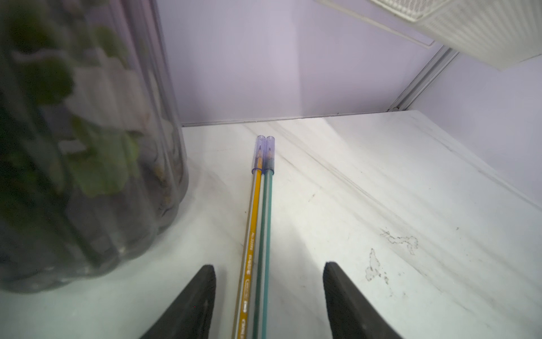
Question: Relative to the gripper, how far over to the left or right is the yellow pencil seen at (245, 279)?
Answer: left by 14 mm

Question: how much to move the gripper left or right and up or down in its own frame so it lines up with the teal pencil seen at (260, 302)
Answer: left by 5 mm, then down by 32 mm

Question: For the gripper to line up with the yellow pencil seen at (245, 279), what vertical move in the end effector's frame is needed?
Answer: down by 25 mm

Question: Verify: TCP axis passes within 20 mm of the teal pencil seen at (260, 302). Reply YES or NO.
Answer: NO

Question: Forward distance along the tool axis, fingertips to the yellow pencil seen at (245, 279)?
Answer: 14 mm

